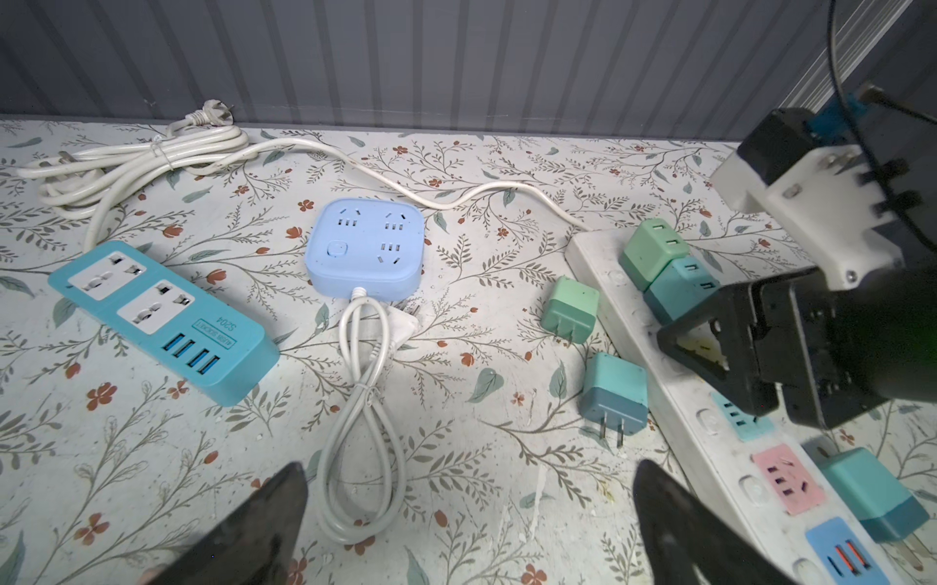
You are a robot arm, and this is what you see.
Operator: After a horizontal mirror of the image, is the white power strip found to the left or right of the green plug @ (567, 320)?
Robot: left
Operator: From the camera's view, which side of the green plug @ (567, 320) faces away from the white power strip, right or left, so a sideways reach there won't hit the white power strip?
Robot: left
